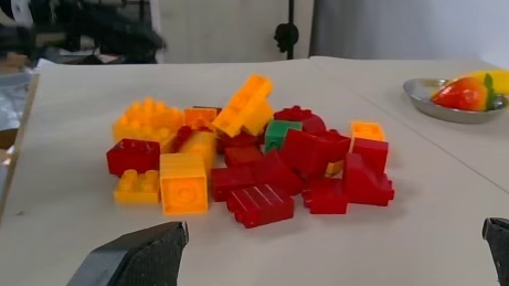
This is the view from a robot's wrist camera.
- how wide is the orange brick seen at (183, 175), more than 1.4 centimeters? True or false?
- True
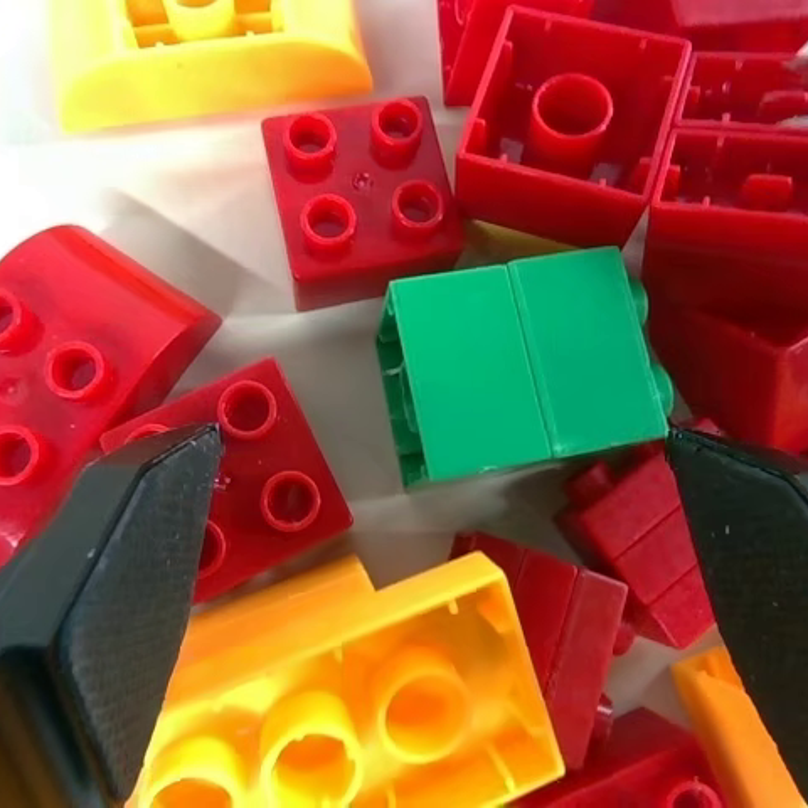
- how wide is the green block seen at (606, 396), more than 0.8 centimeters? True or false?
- True
